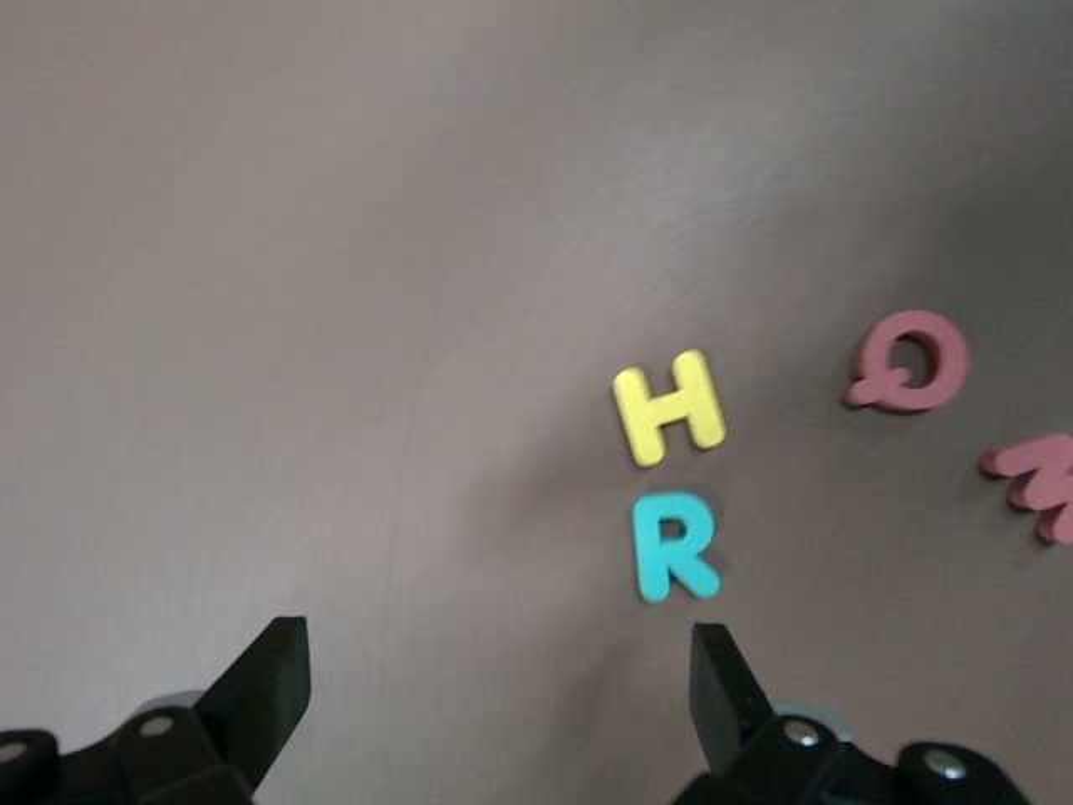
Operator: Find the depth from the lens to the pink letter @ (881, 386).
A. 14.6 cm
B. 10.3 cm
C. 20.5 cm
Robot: C. 20.5 cm
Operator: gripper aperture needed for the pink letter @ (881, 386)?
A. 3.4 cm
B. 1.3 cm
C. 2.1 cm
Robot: A. 3.4 cm
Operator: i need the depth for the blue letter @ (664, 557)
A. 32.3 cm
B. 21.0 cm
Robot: B. 21.0 cm
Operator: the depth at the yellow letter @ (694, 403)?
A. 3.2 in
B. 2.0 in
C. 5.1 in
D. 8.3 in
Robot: D. 8.3 in
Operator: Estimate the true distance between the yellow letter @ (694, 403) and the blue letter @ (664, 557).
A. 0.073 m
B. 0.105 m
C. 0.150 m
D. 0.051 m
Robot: D. 0.051 m
